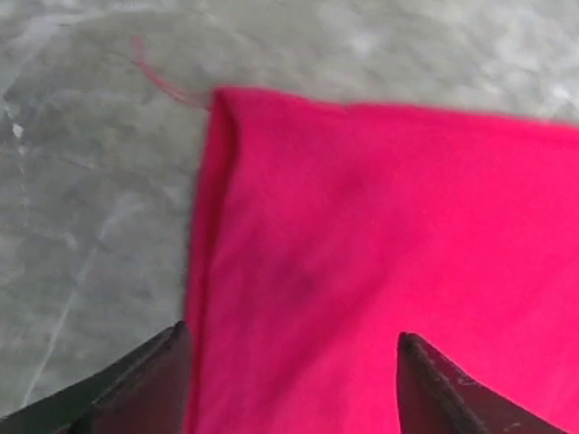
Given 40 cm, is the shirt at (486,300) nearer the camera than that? yes
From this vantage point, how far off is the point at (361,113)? 18.3 cm
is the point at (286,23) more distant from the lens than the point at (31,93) yes
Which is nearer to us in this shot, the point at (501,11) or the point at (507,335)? the point at (501,11)
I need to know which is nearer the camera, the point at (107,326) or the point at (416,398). the point at (416,398)
